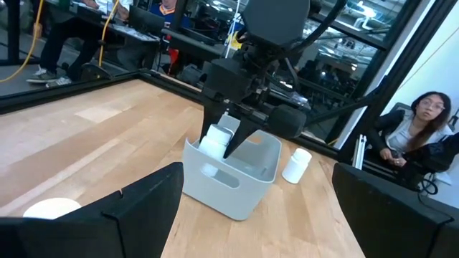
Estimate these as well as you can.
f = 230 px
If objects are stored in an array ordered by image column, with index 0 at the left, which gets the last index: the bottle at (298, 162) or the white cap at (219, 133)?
the bottle

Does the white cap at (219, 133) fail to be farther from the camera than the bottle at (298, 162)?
yes

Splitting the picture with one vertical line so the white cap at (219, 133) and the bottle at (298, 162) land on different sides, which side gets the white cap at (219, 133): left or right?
left

